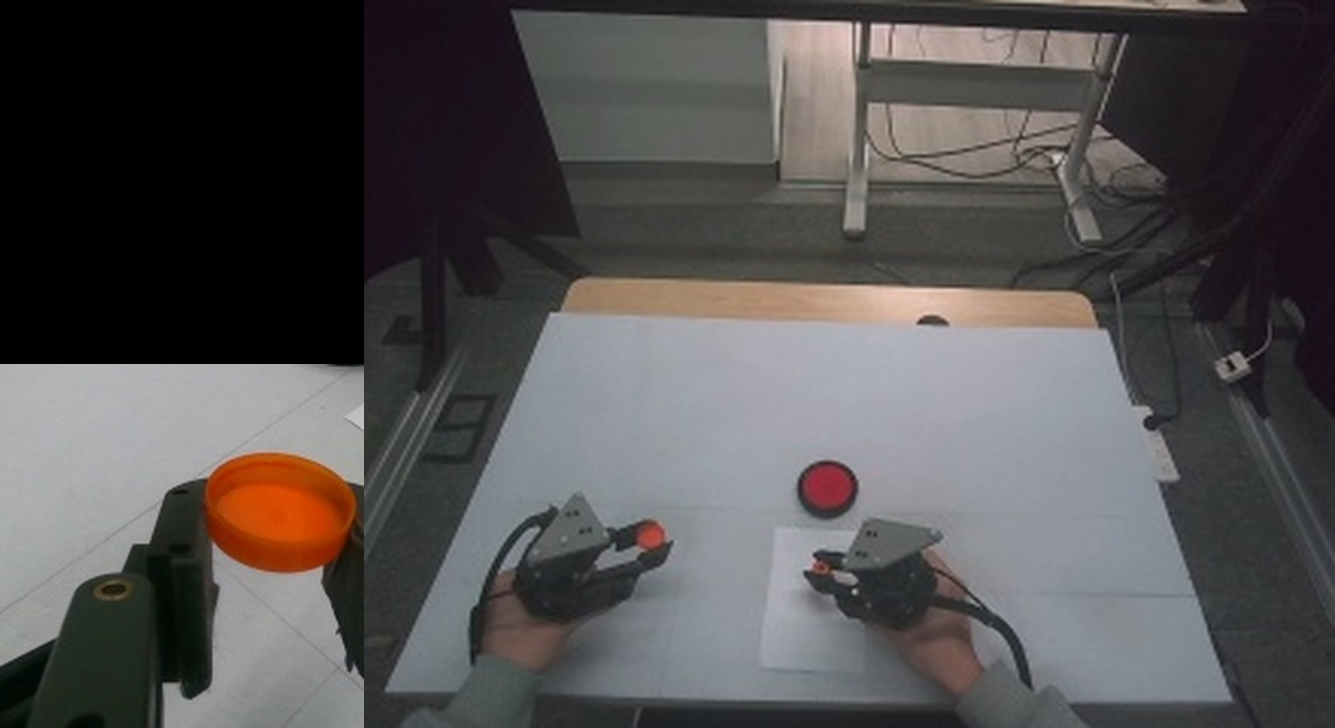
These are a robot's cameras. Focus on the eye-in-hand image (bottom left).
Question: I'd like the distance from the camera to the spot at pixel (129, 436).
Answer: 8.4 inches.

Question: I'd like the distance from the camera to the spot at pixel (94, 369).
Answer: 9.5 inches.

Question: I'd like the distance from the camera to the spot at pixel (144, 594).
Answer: 2.9 inches.

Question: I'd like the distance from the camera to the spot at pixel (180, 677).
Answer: 3.3 inches.

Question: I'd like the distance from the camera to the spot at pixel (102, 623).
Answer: 2.7 inches.

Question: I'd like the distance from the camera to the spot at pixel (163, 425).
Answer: 8.5 inches.

